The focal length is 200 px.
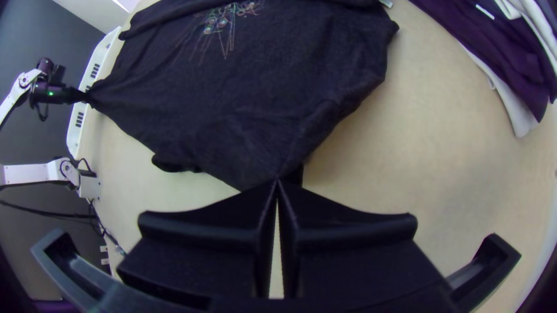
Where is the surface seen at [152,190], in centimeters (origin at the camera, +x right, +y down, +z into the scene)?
(-19.4, 8.8, 25.1)

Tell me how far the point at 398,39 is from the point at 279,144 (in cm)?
18.0

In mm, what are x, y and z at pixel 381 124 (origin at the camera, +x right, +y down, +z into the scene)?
(97, -8, 171)

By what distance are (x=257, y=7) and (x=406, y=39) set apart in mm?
213

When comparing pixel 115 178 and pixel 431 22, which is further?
pixel 115 178

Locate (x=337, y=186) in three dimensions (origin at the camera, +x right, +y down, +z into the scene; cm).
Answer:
(5.3, 4.9, 17.2)

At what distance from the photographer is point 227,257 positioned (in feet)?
0.121

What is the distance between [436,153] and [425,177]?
0.083 ft

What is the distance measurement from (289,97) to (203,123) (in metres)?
0.109

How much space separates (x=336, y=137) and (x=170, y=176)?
0.723 ft

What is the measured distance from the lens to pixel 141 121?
0.290 m

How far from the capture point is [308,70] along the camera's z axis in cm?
20.3

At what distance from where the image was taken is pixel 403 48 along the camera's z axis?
0.176 meters

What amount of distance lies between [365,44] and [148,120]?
33.5cm

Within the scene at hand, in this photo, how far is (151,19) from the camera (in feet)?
1.210

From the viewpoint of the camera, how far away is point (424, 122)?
6.12 inches

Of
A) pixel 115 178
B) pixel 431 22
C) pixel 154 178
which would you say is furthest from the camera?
pixel 115 178

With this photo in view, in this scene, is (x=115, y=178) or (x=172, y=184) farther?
(x=115, y=178)

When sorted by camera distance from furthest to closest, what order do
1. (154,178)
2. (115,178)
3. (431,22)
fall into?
1. (115,178)
2. (154,178)
3. (431,22)

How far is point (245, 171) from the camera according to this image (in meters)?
0.187

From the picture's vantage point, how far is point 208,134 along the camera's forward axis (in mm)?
216

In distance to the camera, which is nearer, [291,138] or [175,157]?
[291,138]

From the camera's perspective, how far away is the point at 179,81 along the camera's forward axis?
0.906 feet
